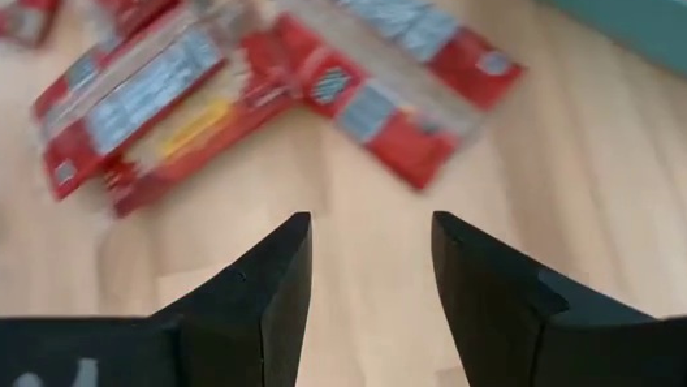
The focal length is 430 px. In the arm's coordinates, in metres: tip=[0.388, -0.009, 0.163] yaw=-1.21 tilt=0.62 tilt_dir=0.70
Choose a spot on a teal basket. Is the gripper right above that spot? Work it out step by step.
Teal basket: pixel (668, 26)
Going straight down, the gripper lands at: (414, 240)
Offset right in the image ~ 0.136 m
Offset up in the image ~ 0.106 m
Image right, in the arm's axes = (cos(yaw), sin(yaw)) = (cos(-1.21), sin(-1.21)) = (0.353, -0.936)
Image up, in the arm's axes = (-sin(yaw), cos(yaw)) = (0.936, 0.353)
Move = offset right * image right + offset up * image up = 0.136 * (0.353, -0.936) + 0.106 * (0.936, 0.353) = (0.147, -0.090) m
New position = tip + move = (0.388, -0.009) + (0.147, -0.090) = (0.535, -0.099) m
Distance to move = sqrt(0.147**2 + (-0.090)**2) = 0.172 m
Lined up (within 0.02 m)? 0.172 >= 0.02, so no
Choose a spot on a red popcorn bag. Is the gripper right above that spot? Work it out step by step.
Red popcorn bag: pixel (8, 3)
Going straight down, the gripper lands at: (414, 240)
Offset right in the image ~ -0.332 m
Offset up in the image ~ 0.199 m
Image right, in the arm's axes = (cos(yaw), sin(yaw)) = (cos(-1.21), sin(-1.21)) = (0.353, -0.936)
Image up, in the arm's axes = (-sin(yaw), cos(yaw)) = (0.936, 0.353)
Move = offset right * image right + offset up * image up = -0.332 * (0.353, -0.936) + 0.199 * (0.936, 0.353) = (0.069, 0.381) m
New position = tip + move = (0.388, -0.009) + (0.069, 0.381) = (0.457, 0.372) m
Distance to move = sqrt(0.069**2 + 0.381**2) = 0.387 m
Lined up (within 0.02 m)? 0.387 >= 0.02, so no
